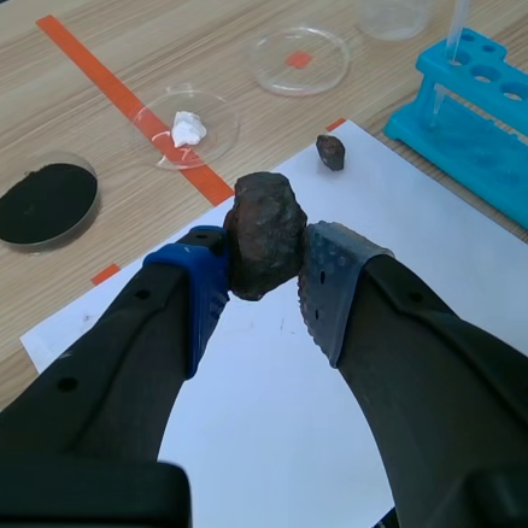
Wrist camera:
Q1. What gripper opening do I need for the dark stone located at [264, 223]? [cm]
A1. 2.2

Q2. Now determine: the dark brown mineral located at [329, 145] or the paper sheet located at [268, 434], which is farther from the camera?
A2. dark brown mineral

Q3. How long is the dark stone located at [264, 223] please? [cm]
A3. 3.6

